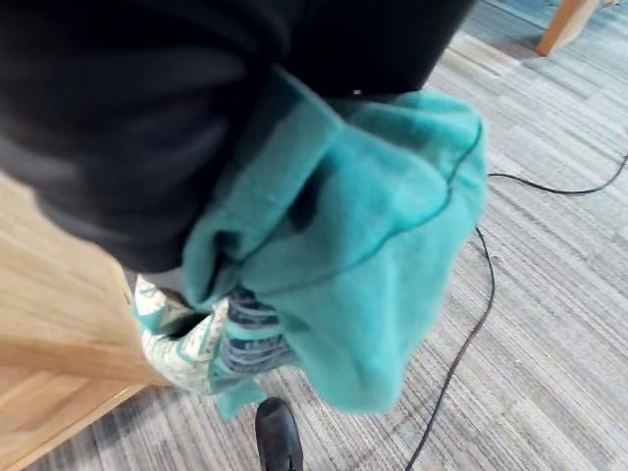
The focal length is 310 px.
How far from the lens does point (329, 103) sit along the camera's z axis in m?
0.074

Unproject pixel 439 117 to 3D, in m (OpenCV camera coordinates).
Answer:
(0.031, -0.032, 0.073)

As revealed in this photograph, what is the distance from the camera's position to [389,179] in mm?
69

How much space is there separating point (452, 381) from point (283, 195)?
0.728 m

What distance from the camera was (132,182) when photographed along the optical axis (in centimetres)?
6.1

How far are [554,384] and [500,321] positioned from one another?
155 millimetres

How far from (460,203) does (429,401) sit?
0.685 meters

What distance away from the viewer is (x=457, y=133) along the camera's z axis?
73mm

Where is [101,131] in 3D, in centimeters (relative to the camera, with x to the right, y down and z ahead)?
(-3.5, -2.1, 5.2)

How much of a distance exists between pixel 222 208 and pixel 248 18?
3.5cm

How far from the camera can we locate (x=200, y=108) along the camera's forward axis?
0.058 meters

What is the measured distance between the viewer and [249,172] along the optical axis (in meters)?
0.067

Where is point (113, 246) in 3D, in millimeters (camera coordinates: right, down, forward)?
(-47, -2, 75)

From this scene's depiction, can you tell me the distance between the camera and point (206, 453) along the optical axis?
0.621 m

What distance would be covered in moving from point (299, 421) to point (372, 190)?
27.05 inches

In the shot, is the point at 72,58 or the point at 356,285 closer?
the point at 72,58

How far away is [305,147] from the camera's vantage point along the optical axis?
2.53 inches

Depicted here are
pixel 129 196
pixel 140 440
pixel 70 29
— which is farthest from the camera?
pixel 140 440

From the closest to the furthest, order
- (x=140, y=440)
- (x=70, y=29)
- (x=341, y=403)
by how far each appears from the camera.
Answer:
(x=70, y=29) → (x=341, y=403) → (x=140, y=440)

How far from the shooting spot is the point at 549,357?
677 millimetres

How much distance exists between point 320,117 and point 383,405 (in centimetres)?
8.1

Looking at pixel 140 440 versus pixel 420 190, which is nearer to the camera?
pixel 420 190

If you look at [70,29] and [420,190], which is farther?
[420,190]
